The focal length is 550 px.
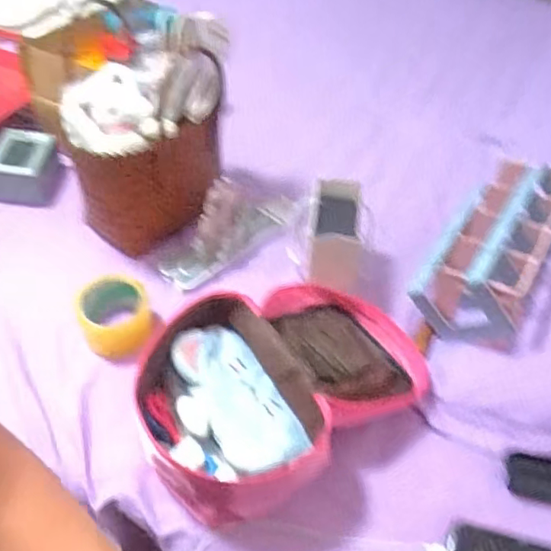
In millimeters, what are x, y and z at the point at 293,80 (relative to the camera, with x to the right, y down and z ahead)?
(38, -415, 1191)

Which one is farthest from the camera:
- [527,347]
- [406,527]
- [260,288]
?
[260,288]

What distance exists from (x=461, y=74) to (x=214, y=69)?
73.4cm

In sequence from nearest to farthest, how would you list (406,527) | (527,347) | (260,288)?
(406,527) → (527,347) → (260,288)

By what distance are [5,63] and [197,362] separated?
0.860m

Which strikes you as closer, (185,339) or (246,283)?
(185,339)

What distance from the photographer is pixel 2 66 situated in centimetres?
114.2

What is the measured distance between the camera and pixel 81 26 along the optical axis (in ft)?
3.269

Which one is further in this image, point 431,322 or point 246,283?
point 246,283

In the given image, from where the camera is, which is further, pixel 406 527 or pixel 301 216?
pixel 301 216

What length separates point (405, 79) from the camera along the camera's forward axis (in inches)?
49.58

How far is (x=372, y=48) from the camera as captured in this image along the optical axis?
129.6 cm

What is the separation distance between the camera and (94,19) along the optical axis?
1000 millimetres

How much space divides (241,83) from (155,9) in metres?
0.207

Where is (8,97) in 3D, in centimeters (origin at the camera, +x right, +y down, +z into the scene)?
(-49.8, -32.9, 105.2)

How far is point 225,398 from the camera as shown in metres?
0.648

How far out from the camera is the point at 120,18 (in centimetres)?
104.2

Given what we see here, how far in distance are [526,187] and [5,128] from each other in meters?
0.857

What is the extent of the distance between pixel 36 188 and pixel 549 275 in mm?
832

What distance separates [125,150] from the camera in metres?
0.782

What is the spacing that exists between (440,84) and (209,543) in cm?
107.5

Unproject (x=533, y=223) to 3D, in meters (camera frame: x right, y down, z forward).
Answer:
(0.335, -0.067, 0.707)

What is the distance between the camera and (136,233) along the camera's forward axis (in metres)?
0.891
